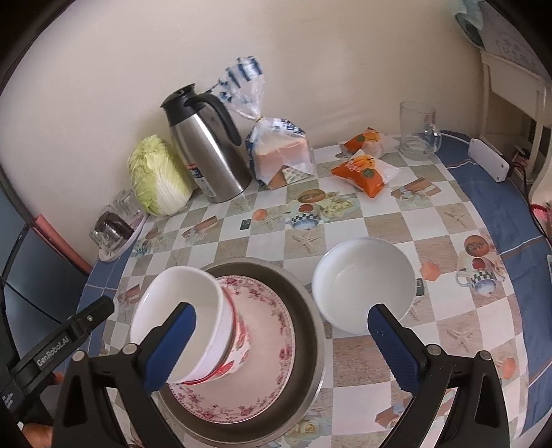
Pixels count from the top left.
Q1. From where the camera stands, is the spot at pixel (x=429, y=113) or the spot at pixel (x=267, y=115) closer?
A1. The spot at pixel (x=429, y=113).

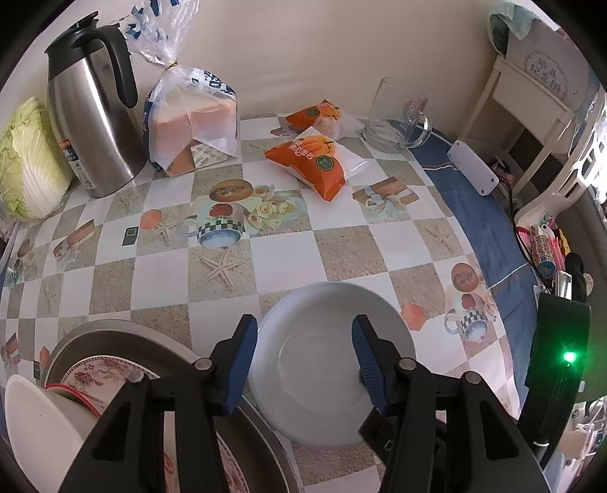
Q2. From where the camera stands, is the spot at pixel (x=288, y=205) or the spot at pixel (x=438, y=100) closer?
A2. The spot at pixel (x=288, y=205).

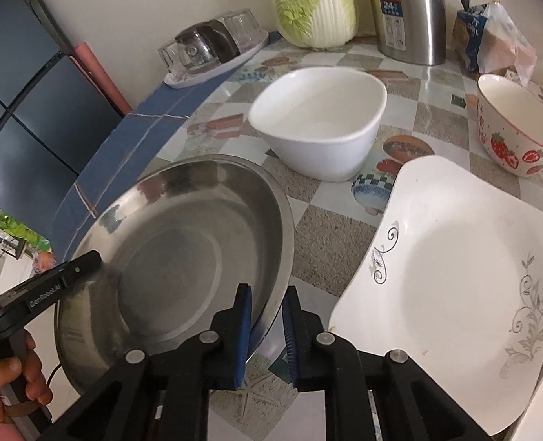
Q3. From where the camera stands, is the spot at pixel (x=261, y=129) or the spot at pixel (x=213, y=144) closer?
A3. The spot at pixel (x=261, y=129).

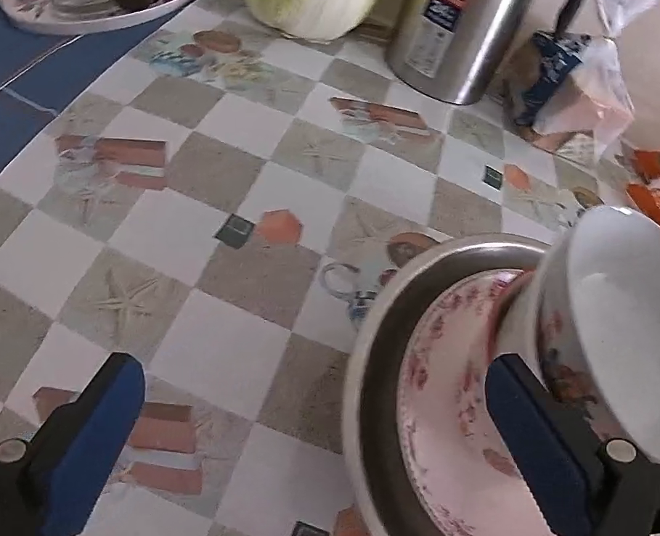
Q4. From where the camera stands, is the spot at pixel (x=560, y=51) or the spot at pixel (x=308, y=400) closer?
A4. The spot at pixel (x=308, y=400).

